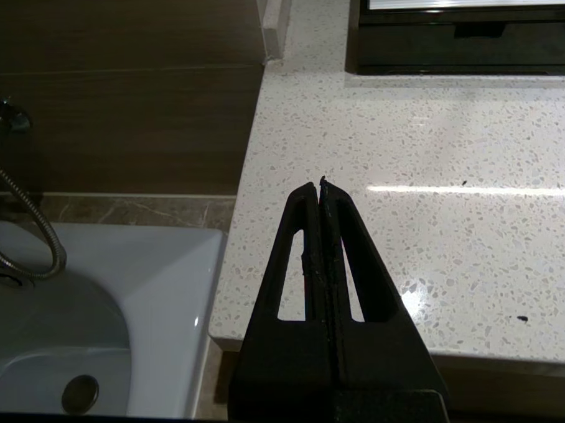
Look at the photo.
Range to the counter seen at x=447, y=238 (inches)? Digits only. 12.0
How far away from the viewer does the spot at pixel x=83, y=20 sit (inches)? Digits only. 17.9
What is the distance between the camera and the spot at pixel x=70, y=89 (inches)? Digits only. 21.0
